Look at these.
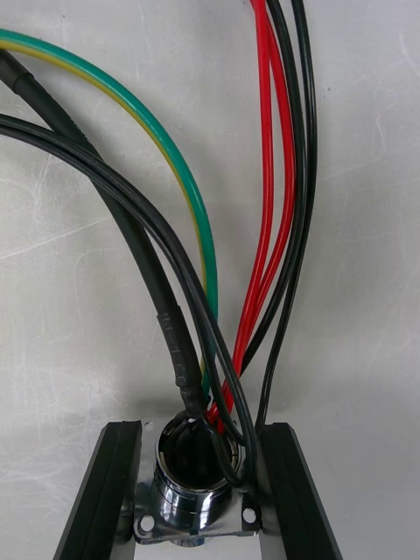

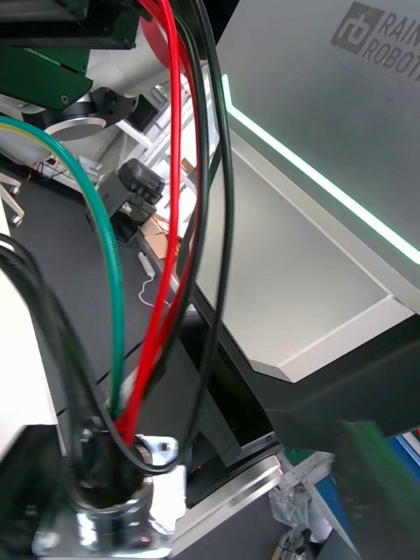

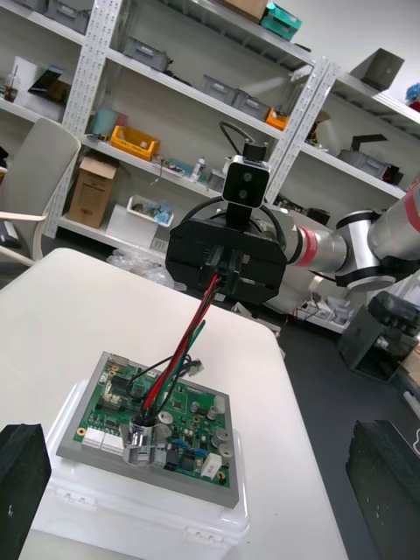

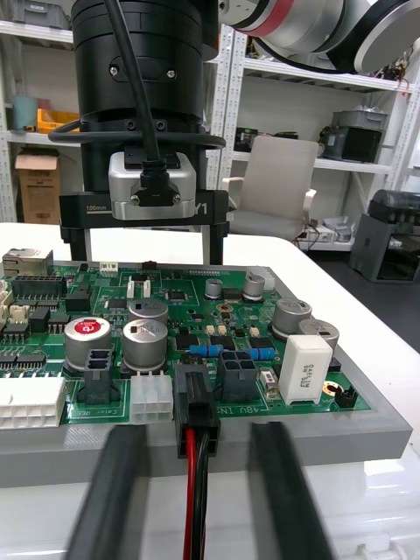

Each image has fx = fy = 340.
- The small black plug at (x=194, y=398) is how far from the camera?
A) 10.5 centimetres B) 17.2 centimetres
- A) 10.5 centimetres
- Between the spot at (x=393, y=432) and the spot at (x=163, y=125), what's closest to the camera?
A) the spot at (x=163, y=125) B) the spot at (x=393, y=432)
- B) the spot at (x=393, y=432)
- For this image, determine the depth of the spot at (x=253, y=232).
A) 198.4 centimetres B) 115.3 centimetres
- A) 198.4 centimetres
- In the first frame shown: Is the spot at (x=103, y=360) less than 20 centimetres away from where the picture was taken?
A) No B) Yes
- B) Yes
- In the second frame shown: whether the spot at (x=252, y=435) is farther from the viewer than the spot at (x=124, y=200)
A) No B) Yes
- A) No
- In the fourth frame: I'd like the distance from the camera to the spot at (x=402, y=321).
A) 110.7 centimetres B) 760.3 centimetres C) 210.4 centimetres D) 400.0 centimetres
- C) 210.4 centimetres
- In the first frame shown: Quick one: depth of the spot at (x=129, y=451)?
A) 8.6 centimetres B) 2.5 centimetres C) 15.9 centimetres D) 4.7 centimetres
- A) 8.6 centimetres
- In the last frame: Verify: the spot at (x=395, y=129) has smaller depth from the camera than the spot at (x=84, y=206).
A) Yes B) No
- B) No
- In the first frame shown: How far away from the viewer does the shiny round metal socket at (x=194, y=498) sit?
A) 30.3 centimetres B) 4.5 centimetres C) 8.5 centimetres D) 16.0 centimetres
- C) 8.5 centimetres
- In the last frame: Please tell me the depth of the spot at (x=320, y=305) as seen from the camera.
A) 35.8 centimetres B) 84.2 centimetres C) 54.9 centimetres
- C) 54.9 centimetres
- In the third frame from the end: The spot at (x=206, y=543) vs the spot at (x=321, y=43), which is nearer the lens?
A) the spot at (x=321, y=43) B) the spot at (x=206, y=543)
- A) the spot at (x=321, y=43)
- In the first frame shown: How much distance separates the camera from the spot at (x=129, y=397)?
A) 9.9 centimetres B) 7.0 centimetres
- A) 9.9 centimetres
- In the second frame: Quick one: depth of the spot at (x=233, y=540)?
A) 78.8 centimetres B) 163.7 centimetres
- B) 163.7 centimetres
